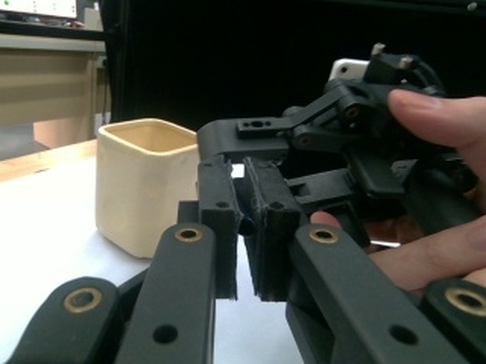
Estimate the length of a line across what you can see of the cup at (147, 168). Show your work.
True size ≈ 14.0 cm
Opposite edges: (147, 119), (147, 258)
Apparent size = 258 - 119 = 139 px
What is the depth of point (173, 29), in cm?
126.3
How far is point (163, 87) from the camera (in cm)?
136.1
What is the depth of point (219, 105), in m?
1.251
